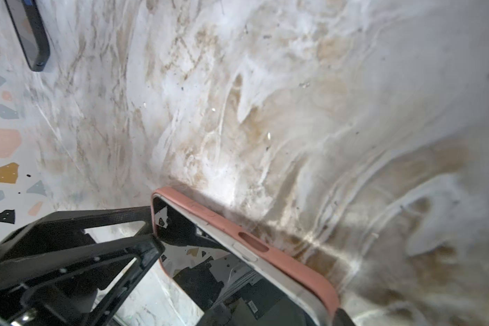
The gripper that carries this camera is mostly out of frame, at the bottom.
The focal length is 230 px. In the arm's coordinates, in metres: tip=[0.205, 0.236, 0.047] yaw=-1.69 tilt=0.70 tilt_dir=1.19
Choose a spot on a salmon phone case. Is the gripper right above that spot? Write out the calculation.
Salmon phone case: at (292, 268)
Where the gripper would land: (291, 303)
Gap right in the image ≈ -0.007 m
Gap up in the image ≈ 0.008 m
Image right, in the arm's axes = (cos(yaw), sin(yaw)) = (cos(-1.69), sin(-1.69)) = (-0.119, -0.993)
Image up, in the arm's axes = (-sin(yaw), cos(yaw)) = (0.993, -0.119)
Move = gap right × image right + gap up × image up = -0.007 × (-0.119, -0.993) + 0.008 × (0.993, -0.119) = (0.009, 0.006) m
Goal = tip + move = (0.205, 0.236) + (0.009, 0.006) = (0.214, 0.242) m
Distance to move = √(0.009² + 0.006²) = 0.011 m
Lined up (within 0.02 m)? 0.011 < 0.02, so yes
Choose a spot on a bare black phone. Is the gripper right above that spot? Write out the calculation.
Bare black phone: at (28, 28)
Where the gripper would land: (291, 303)
Gap right in the image ≈ -0.352 m
Gap up in the image ≈ 0.159 m
Image right, in the arm's axes = (cos(yaw), sin(yaw)) = (cos(-1.69), sin(-1.69)) = (-0.119, -0.993)
Image up, in the arm's axes = (-sin(yaw), cos(yaw)) = (0.993, -0.119)
Move = gap right × image right + gap up × image up = -0.352 × (-0.119, -0.993) + 0.159 × (0.993, -0.119) = (0.200, 0.331) m
Goal = tip + move = (0.205, 0.236) + (0.200, 0.331) = (0.405, 0.567) m
Distance to move = √(0.200² + 0.331²) = 0.387 m
Lined up (within 0.02 m)? 0.387 ≥ 0.02, so no
